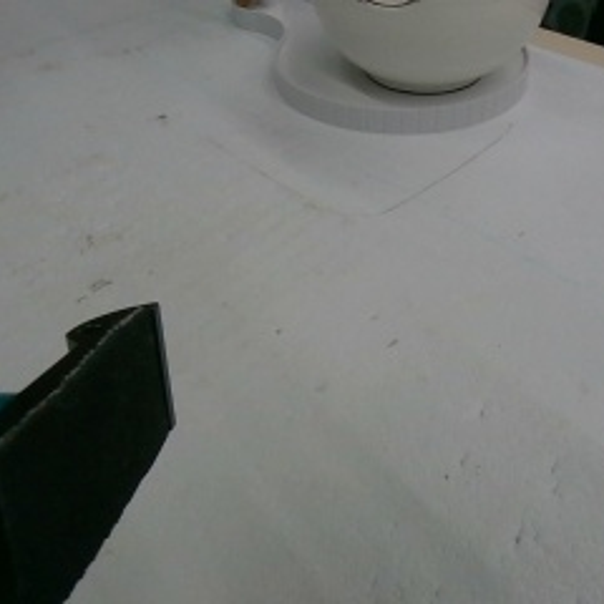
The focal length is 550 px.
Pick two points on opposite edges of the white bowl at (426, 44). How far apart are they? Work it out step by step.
Physical span ≈ 10.2 cm
Opposite edges: (335, 46), (522, 46)
Span in the image = 522 - 335 = 187 px
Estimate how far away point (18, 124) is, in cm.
32.6
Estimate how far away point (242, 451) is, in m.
0.176
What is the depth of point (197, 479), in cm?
17.0
